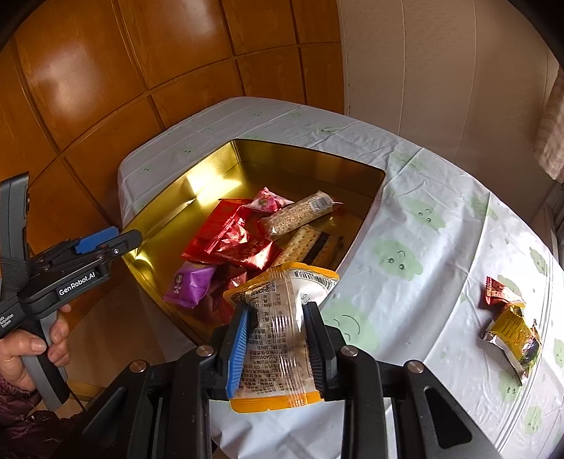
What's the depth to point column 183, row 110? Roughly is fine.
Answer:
73 centimeters.
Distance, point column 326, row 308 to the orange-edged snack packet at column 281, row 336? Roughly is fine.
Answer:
12 centimeters.
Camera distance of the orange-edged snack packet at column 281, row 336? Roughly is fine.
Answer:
10 centimeters.
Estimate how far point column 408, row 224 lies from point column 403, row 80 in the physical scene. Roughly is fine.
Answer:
118 centimeters.
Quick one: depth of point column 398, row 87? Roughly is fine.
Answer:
97 centimeters.
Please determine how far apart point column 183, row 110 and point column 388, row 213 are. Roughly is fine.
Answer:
82 centimeters.
